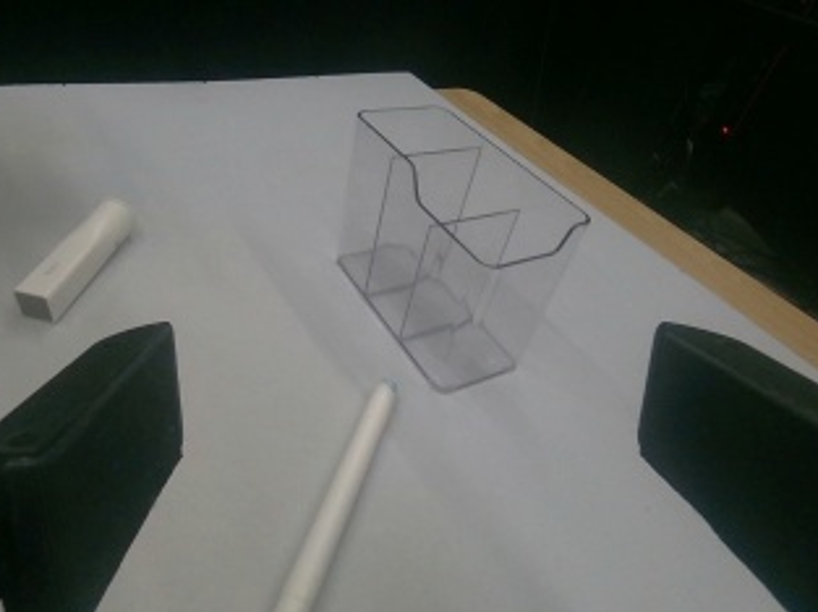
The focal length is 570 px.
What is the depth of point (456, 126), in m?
0.330
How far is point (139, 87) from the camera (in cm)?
52.9
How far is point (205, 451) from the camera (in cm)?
25.7
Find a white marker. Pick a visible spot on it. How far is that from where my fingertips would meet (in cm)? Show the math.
Where the fingertips would meet: at (395, 347), depth ≈ 11.2 cm
White marker: at (58, 278), depth ≈ 29.6 cm
Forward = object depth − fingertip depth = 29.6 − 11.2 = 18.4 cm
Right of the fingertips ≈ -16.1 cm
Down from the fingertips ≈ -2.5 cm
Total distance = √(forward² + right² + down²) = √(18.4² + (-16.1)² + (-2.5)²) = 24.6 cm
